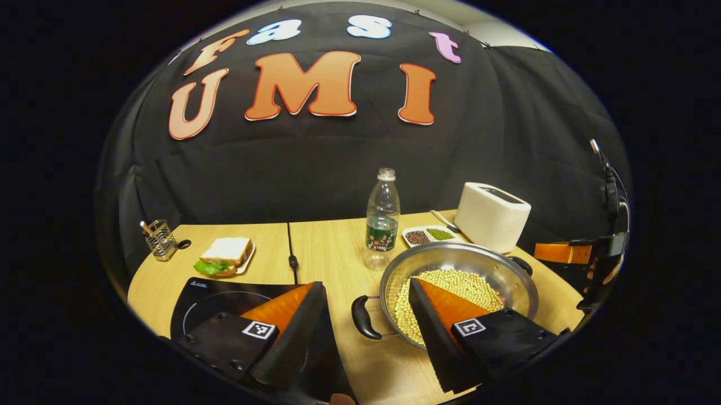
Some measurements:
The surface at (488, 144) or the surface at (382, 204): which one is farther away from the camera?
surface at (488, 144)

The surface at (254, 162) is how far from the surface at (425, 215)? (Unit: cm)
62.6

Which of the surface at (254, 162) and the surface at (503, 156) is at the greater distance from the camera?
surface at (503, 156)

Could you estimate how far the surface at (357, 114) is from the camera? (Unit: cm)
50.9

How far is the surface at (332, 200) from where the picture was taken? (Unit: cm)
61.6

Can you tell how far the surface at (425, 215) is from the camera? (Unit: cm)
62.8

